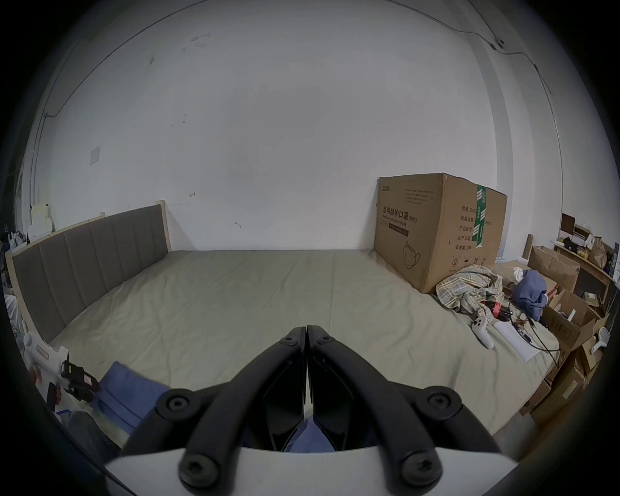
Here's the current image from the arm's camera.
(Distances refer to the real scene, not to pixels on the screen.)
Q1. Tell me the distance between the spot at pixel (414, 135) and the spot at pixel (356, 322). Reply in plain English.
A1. The 3D distance between the spot at pixel (414, 135) and the spot at pixel (356, 322) comes to 1258 mm.

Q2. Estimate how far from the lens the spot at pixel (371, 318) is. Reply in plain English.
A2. The z-distance from the camera to the spot at pixel (371, 318) is 534 mm.

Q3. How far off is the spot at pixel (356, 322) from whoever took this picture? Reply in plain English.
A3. Relative to the camera, the spot at pixel (356, 322) sits at a depth of 514 mm.

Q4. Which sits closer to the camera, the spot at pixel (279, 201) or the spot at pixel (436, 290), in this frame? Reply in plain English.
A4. Weighing the spot at pixel (279, 201) against the spot at pixel (436, 290) for camera distance, the nearer is the spot at pixel (436, 290).

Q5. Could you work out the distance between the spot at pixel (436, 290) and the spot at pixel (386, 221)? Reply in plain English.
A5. distance from the spot at pixel (436, 290) to the spot at pixel (386, 221) is roughly 504 mm

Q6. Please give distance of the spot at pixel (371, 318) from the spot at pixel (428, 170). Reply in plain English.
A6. The 3D distance between the spot at pixel (371, 318) and the spot at pixel (428, 170) comes to 1154 mm.

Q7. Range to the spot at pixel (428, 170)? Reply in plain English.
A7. By my estimate, the spot at pixel (428, 170) is 1069 mm from the camera.

